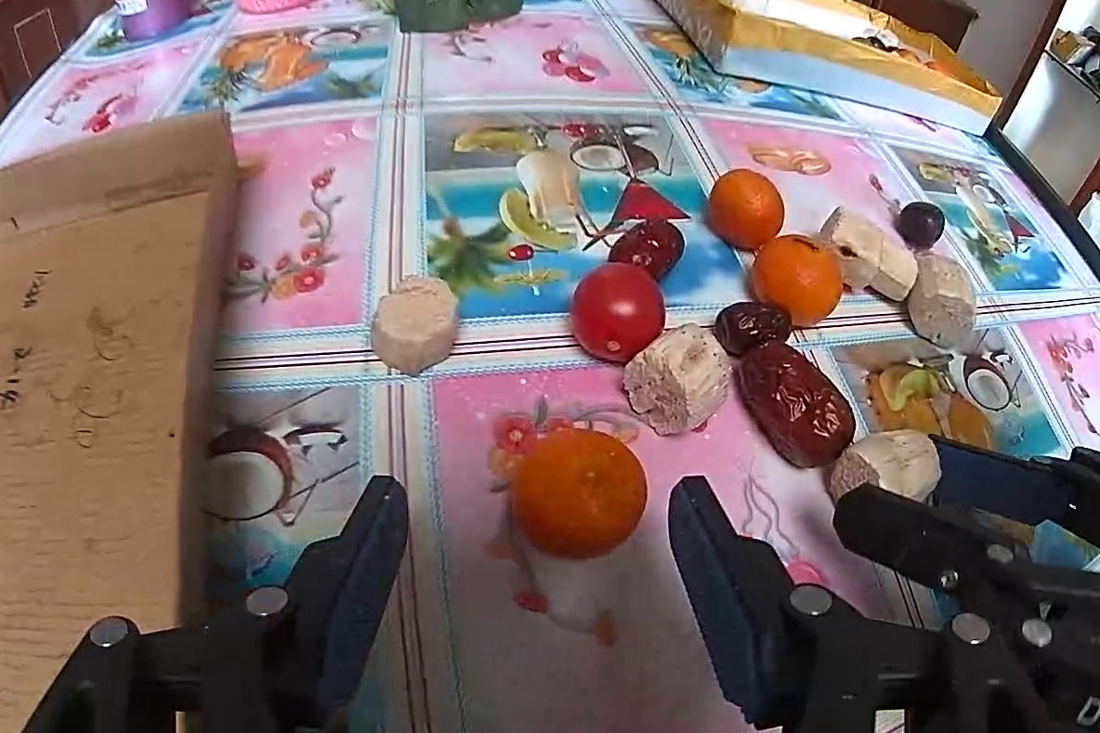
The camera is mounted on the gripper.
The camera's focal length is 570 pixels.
* **nearer the camera, the mandarin near x=580, y=485 or the cardboard box near x=729, y=7:** the mandarin
* **width across the mandarin near x=580, y=485:** 1.3 inches
* **direct distance the cardboard box near x=729, y=7–the mandarin near x=580, y=485:** 12.1 inches
